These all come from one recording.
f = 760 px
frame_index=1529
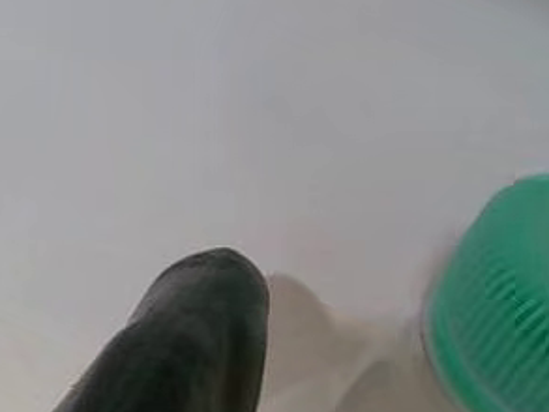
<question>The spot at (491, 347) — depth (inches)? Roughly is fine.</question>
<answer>about 3in</answer>
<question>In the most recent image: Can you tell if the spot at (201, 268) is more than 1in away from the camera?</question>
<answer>yes</answer>
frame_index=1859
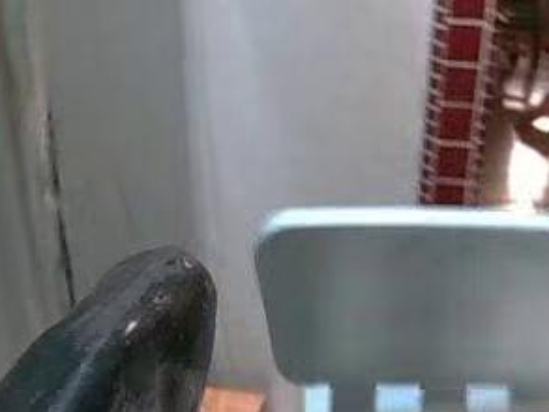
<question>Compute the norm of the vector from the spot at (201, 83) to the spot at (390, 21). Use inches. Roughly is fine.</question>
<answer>about 10in</answer>
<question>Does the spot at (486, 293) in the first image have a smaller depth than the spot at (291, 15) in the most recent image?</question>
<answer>yes</answer>
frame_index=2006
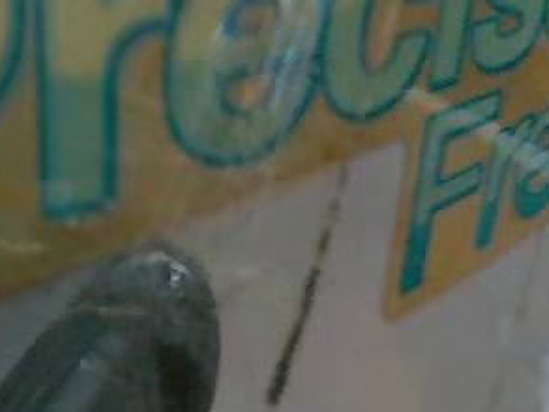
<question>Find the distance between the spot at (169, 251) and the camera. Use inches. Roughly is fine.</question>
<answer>about 4in</answer>
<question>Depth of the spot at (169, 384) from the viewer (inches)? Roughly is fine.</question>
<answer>about 3in</answer>
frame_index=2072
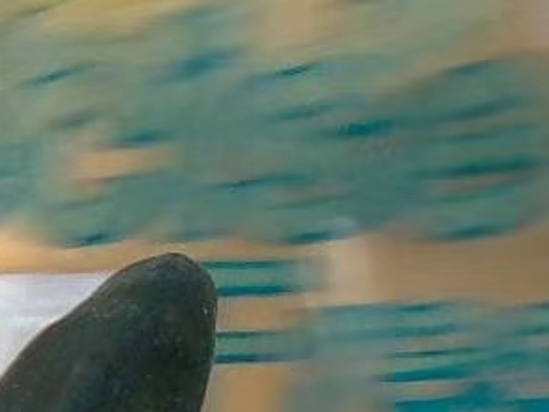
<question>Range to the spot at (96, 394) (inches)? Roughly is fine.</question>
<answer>about 3in</answer>
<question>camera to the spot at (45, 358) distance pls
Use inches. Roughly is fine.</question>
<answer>about 3in</answer>
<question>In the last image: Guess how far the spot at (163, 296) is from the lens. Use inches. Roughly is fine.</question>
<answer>about 3in</answer>
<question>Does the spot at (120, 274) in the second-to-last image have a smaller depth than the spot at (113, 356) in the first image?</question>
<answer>no</answer>
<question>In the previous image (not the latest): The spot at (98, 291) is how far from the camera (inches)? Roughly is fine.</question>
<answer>about 3in</answer>
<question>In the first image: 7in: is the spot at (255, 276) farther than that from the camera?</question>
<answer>no</answer>
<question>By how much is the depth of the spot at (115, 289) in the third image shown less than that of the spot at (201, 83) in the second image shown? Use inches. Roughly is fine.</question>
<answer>37in</answer>
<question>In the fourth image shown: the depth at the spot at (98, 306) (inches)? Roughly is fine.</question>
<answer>about 3in</answer>
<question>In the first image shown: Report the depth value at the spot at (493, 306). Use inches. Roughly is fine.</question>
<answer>about 3in</answer>
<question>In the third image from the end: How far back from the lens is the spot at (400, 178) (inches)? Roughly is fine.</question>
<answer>about 40in</answer>
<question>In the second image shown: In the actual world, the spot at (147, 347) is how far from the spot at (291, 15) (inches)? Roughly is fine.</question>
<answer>about 37in</answer>
